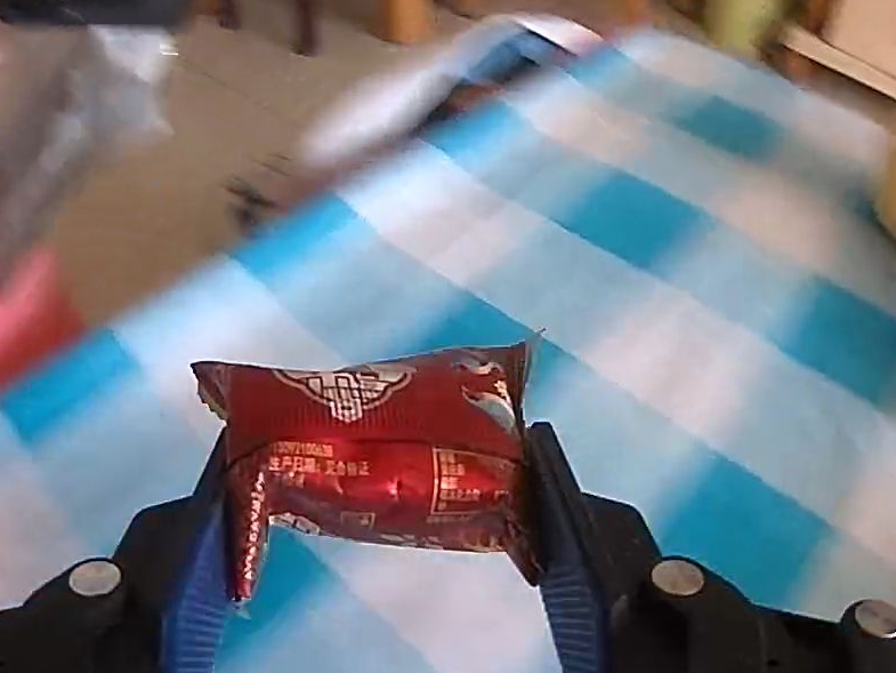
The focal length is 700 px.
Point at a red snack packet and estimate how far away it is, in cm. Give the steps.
Location: (369, 458)
Edges: (218, 484), (526, 465)
Apparent span = √((526 - 218)² + (484 - 465)²) = 309 px
Actual span ≈ 4.7 cm
Depth = focal length × actual span / apparent span = 700 × 4.7 / 309 = 10.6 cm
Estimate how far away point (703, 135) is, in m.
0.344
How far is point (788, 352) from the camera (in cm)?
23.4
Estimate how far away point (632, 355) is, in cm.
24.0
